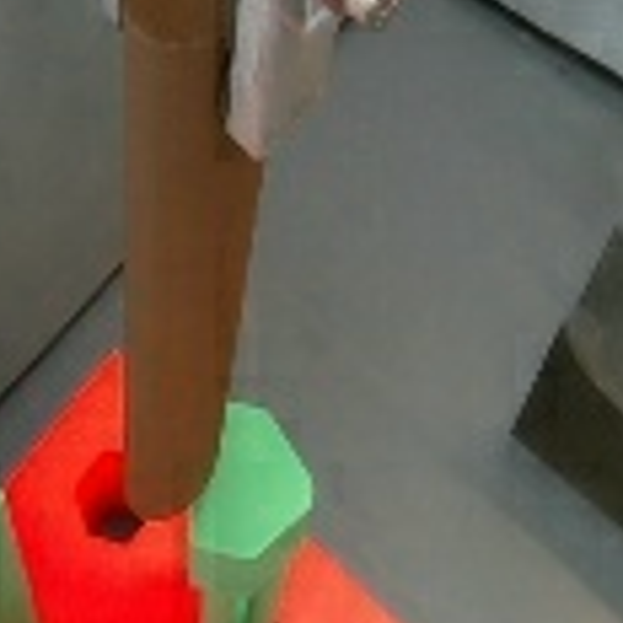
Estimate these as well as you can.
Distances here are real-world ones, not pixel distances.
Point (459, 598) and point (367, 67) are 11.0 inches apart.
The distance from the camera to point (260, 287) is 19.5 inches.
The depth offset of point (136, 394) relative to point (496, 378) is -10.5 inches.
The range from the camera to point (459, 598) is 17.0 inches.
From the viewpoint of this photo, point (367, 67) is 23.2 inches away.
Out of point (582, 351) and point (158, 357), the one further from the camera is point (582, 351).
